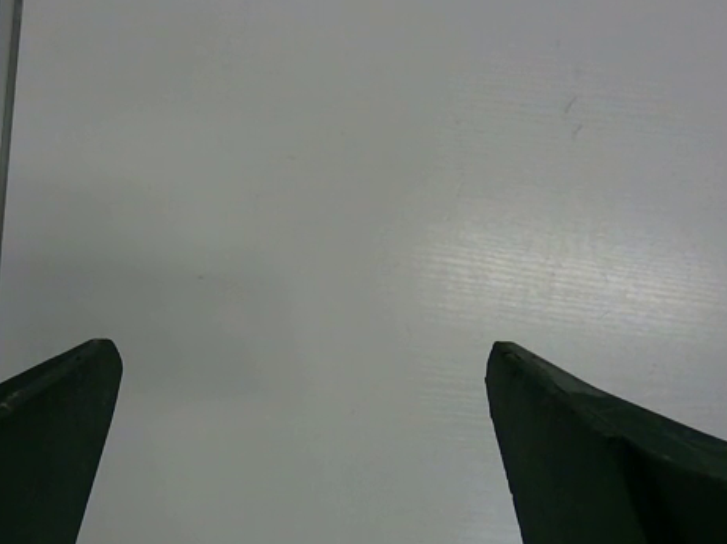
- What's the depth to the spot at pixel (376, 458)?
- 39.1 cm
- How far is the spot at pixel (375, 525) away from the spot at pixel (704, 101)?
- 34.0 cm
- What depth would a depth sensor at the camera report for the spot at pixel (361, 200)?
- 38.7 cm
- Now find how far the spot at pixel (186, 367) is from the spot at pixel (644, 10).
- 36.4 cm
- Give me the range from the camera to the spot at pixel (186, 367).
- 38.2 cm
- what depth is the spot at pixel (644, 10) at
- 39.6 cm
- What distance is the spot at pixel (704, 101) from the camera at?
- 39.9 cm
